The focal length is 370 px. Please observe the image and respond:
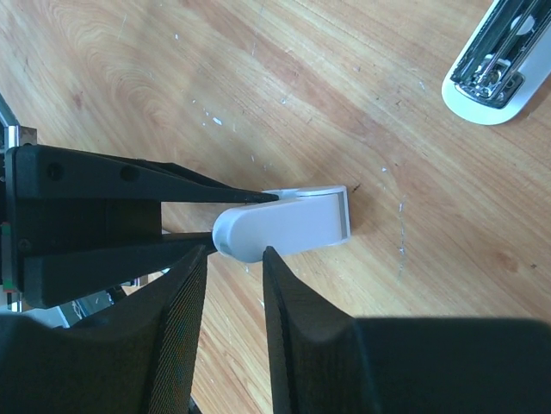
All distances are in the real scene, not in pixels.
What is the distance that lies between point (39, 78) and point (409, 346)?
489 millimetres

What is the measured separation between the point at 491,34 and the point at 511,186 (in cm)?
6.1

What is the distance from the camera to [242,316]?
10.19 inches

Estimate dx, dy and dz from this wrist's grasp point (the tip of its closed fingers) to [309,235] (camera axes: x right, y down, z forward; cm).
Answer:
(3.2, -0.5, 2.4)

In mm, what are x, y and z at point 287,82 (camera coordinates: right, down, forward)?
(7, -69, 206)

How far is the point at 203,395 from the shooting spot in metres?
0.304

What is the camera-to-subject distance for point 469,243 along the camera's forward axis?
165mm

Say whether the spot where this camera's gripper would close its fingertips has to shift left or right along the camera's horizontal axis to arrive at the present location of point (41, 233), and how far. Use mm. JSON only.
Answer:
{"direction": "left", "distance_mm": 83}

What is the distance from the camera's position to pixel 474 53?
127mm

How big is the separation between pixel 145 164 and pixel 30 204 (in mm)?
66

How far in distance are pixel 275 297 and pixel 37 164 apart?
0.111 m

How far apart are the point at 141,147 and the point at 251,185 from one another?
0.121 m

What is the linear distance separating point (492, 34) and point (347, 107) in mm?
73

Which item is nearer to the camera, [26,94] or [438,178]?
[438,178]

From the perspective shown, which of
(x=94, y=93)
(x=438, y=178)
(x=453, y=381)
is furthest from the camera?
(x=94, y=93)

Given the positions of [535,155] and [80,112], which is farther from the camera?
[80,112]

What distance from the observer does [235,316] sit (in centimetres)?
26.4

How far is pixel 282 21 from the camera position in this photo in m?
0.202

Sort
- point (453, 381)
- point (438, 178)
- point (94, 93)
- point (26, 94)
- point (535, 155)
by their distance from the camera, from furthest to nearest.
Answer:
point (26, 94) > point (94, 93) > point (438, 178) > point (535, 155) > point (453, 381)

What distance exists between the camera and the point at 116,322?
72 millimetres

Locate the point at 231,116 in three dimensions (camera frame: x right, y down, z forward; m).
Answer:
(-0.029, -0.058, 0.235)

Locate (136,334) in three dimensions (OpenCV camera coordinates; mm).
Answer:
(-23, 21, 61)

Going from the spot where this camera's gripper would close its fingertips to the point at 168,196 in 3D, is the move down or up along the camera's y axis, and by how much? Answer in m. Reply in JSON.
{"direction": "up", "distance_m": 0.024}

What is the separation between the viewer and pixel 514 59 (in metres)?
0.123

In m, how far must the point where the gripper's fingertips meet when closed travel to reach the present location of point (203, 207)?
0.125

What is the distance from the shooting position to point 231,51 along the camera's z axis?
0.227 m

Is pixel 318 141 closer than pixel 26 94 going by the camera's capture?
Yes
